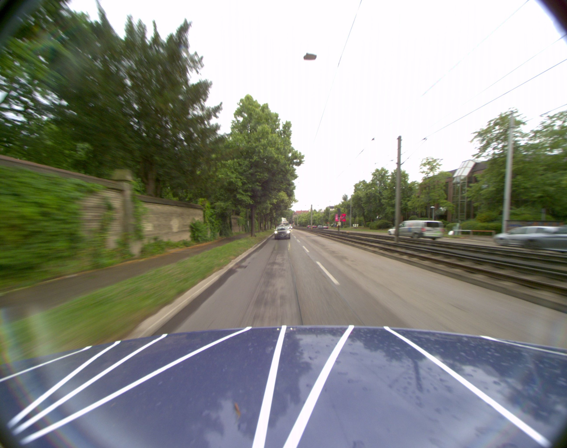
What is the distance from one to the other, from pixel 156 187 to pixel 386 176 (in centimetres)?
5070

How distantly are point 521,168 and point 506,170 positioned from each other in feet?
6.98

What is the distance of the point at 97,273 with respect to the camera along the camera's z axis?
5.82m

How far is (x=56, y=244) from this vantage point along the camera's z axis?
16.1 feet

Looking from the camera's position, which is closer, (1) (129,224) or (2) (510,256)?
(1) (129,224)

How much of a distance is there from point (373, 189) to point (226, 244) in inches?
1889

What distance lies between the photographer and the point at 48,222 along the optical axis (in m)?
4.73

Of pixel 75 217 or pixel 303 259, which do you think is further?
pixel 303 259

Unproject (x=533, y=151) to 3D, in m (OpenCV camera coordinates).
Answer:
(26.50, -7.96, 21.23)

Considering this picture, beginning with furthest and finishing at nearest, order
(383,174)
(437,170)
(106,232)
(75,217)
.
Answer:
(383,174), (437,170), (106,232), (75,217)

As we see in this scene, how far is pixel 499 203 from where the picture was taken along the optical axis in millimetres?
24844

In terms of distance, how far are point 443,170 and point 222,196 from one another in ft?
114

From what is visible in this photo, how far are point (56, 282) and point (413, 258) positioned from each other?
504 inches

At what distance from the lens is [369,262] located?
28.6 feet

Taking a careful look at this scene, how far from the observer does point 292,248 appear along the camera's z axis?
1413 centimetres

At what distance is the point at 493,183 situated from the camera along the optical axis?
75.5 feet

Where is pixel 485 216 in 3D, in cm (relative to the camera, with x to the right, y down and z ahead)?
(2835, -135, 2804)

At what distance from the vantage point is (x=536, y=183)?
2059cm

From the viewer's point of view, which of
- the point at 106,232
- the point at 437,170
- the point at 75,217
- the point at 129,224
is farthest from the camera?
the point at 437,170

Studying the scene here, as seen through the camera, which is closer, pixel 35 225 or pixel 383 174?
pixel 35 225

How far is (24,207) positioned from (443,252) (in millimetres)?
16163

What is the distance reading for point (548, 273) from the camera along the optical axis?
6.02 meters

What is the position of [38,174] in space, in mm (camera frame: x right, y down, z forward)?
(-6125, -1288, 4947)
